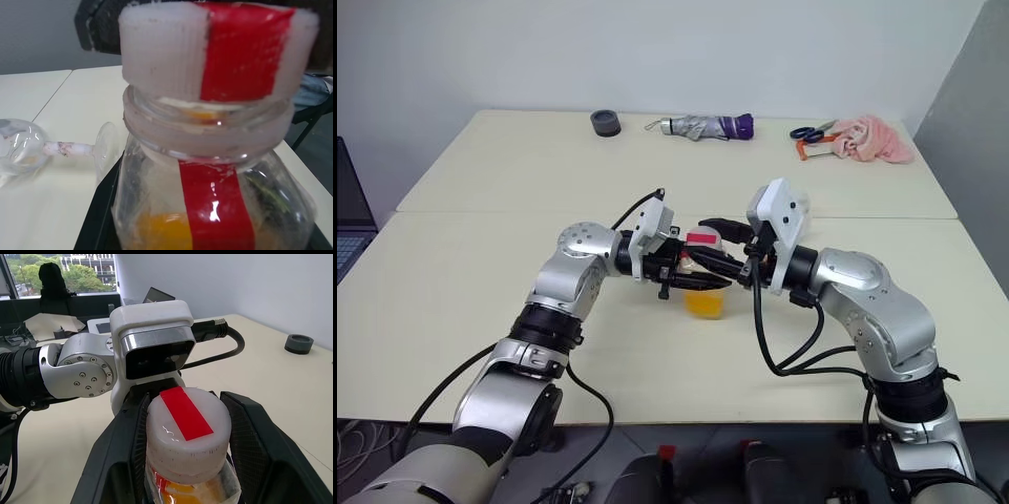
Between the surface at x=80, y=147 and the surface at x=269, y=24, which is nearer the lens?
(A) the surface at x=269, y=24
(B) the surface at x=80, y=147
Answer: A
The surface at x=41, y=110 vs the surface at x=33, y=203: is the first one farther from the camera?
(A) No
(B) Yes
Answer: B
Distance between the surface at x=80, y=147 and the surface at x=41, y=110 please
(A) 967 mm
(B) 476 mm
(C) 234 mm
Answer: C
Estimate depth: the surface at x=201, y=15.
(A) 14 mm
(B) 27 mm
(C) 52 mm
(D) 101 mm
Answer: D
Relative to the surface at x=214, y=59, how far back does the surface at x=88, y=178 sit?
(A) 234 mm
(B) 129 mm
Answer: B
